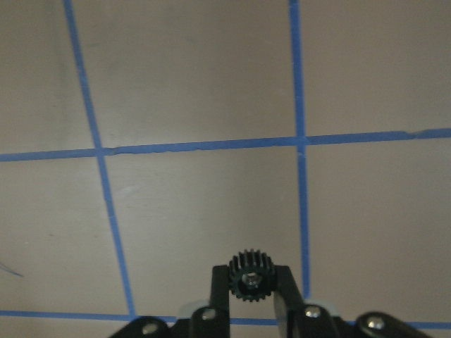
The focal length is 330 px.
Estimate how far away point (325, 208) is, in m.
0.38
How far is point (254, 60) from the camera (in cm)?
34.8
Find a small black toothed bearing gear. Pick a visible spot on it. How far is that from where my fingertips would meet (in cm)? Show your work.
Where the fingertips would meet: at (251, 286), depth ≈ 16.0 cm
Small black toothed bearing gear: at (251, 269), depth ≈ 14.0 cm
Ahead = object depth - fingertip depth = 14.0 - 16.0 = -2.0 cm
Right of the fingertips ≈ -0.1 cm
Down from the fingertips ≈ -1.5 cm
Total distance = √(ahead² + right² + down²) = √((-2.0)² + (-0.1)² + (-1.5)²) = 2.5 cm
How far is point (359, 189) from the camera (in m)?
0.37
